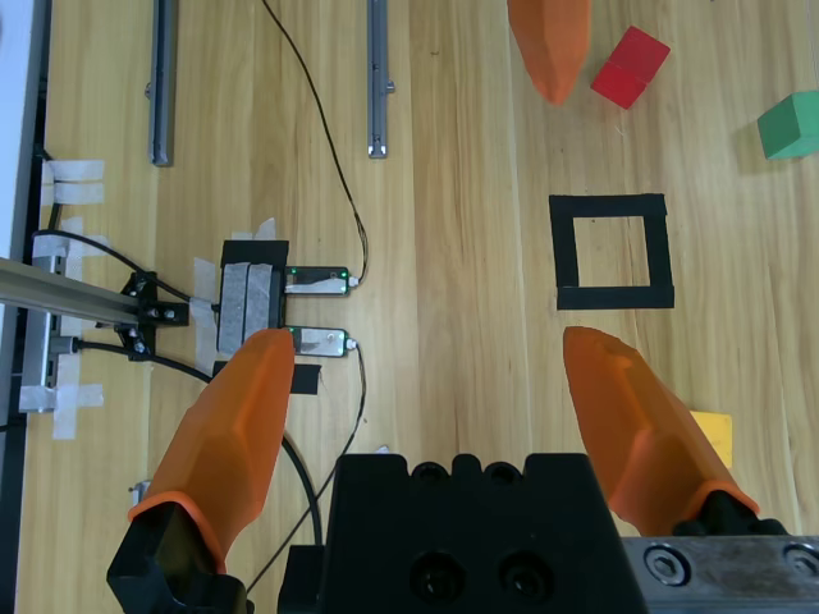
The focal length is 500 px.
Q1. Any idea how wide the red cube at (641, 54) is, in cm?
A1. 3.8 centimeters

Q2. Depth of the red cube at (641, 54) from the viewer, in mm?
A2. 415 millimeters

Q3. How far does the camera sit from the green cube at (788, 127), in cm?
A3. 42.0 centimeters

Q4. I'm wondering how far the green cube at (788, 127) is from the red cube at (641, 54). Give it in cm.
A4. 14.0 centimeters

